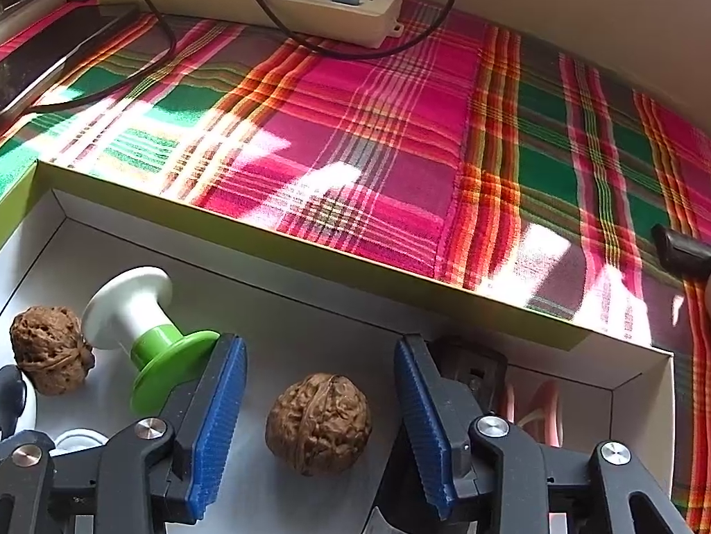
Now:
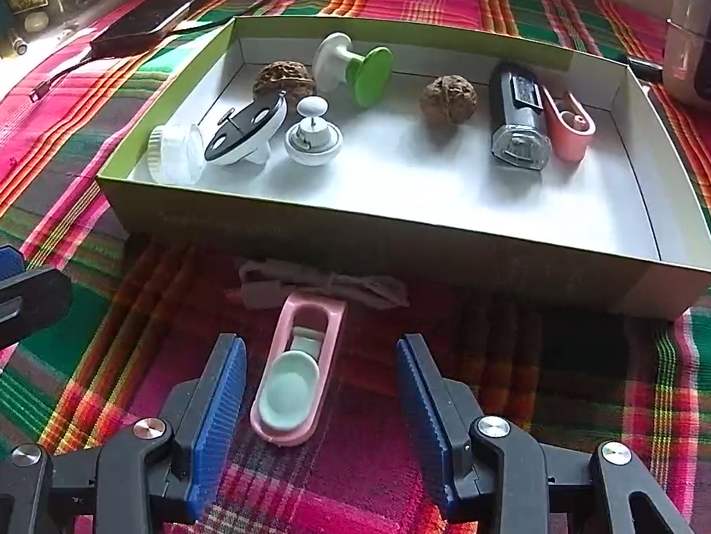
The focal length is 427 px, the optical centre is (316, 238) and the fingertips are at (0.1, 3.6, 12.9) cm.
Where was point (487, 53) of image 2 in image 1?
[425, 306]
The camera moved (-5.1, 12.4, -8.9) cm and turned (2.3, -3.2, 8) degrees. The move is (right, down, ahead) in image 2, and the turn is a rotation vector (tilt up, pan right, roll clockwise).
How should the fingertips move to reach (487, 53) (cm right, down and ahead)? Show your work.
Same point in image 1: (425, 306)
Lens distortion: too large to triangulate
Depth: about 20.9 cm
Right of the camera: about 9.6 cm
Down from the camera: about -10.4 cm
Offset = (right, down, depth) - fingertips = (9.6, -10.4, 20.9) - (0.1, 3.6, 12.9) = (9.5, -14.0, 8.0) cm
Between the fingers? no
